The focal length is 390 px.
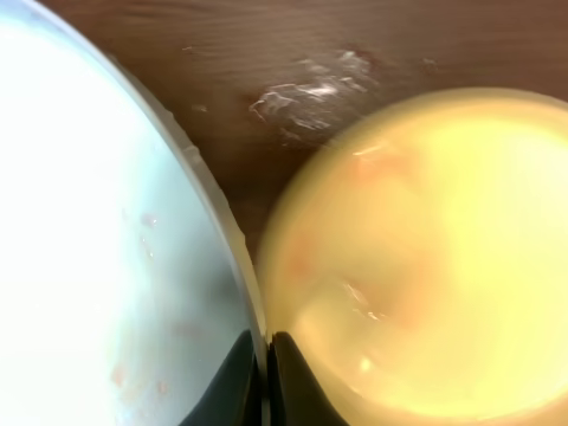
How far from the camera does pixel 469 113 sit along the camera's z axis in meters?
0.182

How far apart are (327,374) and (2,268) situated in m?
0.160

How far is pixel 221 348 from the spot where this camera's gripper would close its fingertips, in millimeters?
16

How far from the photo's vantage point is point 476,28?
182mm

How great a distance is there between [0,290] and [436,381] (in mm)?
208

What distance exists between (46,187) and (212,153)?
3.76 inches

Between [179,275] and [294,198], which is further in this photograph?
[294,198]

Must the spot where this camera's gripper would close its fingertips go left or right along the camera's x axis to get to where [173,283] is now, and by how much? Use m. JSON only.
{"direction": "left", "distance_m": 0.026}

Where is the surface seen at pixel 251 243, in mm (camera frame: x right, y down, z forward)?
(-18, 16, 205)

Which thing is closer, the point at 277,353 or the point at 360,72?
the point at 277,353

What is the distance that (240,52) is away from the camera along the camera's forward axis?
0.615 feet

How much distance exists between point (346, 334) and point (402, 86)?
12.9cm

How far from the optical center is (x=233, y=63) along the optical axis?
0.188 m

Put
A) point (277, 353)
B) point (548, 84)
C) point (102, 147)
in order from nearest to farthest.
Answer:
point (277, 353) → point (102, 147) → point (548, 84)

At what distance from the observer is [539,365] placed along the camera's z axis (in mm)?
206

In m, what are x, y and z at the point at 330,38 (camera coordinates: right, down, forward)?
(0.022, -0.084, 0.185)

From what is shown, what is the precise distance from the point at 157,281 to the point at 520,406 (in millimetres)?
206

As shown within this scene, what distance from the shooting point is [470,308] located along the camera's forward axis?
20.1 centimetres

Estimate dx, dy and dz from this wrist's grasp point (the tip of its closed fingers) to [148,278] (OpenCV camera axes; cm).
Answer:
(-3.4, -1.6, 1.4)

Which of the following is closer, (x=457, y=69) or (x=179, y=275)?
(x=179, y=275)

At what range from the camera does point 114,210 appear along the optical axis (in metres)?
0.106

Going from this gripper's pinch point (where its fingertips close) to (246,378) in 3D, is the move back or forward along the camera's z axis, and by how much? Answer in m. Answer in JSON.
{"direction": "back", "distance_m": 0.026}

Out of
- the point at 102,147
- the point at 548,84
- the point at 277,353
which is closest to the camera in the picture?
the point at 277,353

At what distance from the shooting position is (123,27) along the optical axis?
18.7 centimetres

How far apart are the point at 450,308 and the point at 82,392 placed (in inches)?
6.77

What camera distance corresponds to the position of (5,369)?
138 millimetres

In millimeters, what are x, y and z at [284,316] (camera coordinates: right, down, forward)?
(0, 55, 203)
